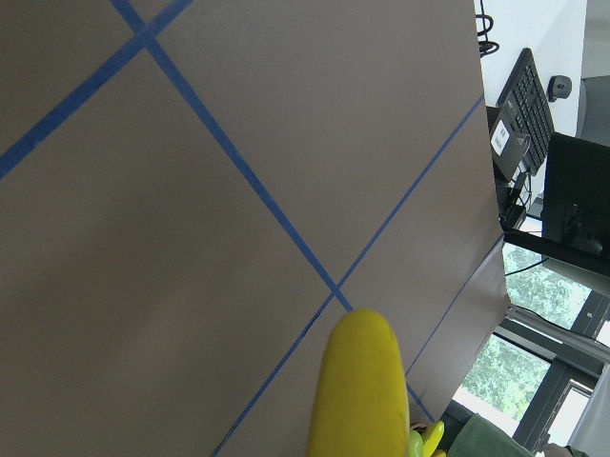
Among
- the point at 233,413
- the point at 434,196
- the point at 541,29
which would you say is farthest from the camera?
the point at 541,29

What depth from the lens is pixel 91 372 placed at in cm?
37.4

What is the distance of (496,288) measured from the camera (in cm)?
112.6

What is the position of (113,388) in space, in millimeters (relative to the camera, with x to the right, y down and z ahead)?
(-171, 142, 396)

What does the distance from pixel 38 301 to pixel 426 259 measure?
0.603 metres

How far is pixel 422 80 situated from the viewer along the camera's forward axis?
0.565m

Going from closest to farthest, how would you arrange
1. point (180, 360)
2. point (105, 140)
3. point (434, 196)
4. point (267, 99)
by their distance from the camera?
point (105, 140) → point (267, 99) → point (180, 360) → point (434, 196)

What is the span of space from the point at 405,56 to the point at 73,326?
44.8 cm

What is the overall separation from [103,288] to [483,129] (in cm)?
64.0

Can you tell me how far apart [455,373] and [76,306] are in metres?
1.018

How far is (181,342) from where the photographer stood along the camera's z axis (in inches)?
17.06

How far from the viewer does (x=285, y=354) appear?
0.569 meters

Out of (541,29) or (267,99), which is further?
(541,29)

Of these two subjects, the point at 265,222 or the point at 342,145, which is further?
the point at 342,145

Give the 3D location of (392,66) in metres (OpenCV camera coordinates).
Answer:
(0.101, -0.190, 0.512)

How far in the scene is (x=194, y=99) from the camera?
35.2 centimetres

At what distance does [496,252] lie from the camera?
1.016m

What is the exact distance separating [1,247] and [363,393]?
0.849 feet

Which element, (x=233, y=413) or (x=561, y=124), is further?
(x=561, y=124)

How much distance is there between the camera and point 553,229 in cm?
109.8

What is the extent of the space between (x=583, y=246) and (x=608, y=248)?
0.057 metres

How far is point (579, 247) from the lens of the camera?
1.077 meters

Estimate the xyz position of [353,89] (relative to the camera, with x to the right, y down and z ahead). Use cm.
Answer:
(5.2, -15.3, 47.9)
